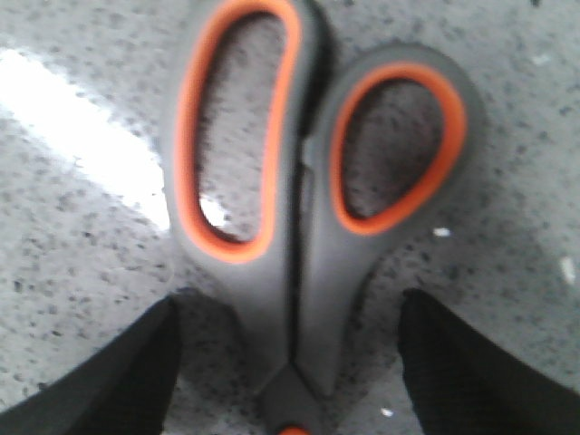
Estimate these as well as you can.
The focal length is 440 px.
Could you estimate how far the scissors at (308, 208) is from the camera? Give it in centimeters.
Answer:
Approximately 11.9 centimeters.
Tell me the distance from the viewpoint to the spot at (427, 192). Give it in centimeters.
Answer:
It's roughly 11.3 centimeters from the lens.
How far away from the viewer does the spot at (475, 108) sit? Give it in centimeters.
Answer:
11.0 centimeters.
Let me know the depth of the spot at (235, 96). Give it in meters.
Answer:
0.117 meters, roughly.
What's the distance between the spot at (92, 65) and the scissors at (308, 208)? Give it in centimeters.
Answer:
They're about 6.7 centimeters apart.
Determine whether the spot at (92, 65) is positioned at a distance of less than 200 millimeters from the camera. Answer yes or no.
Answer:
Yes.
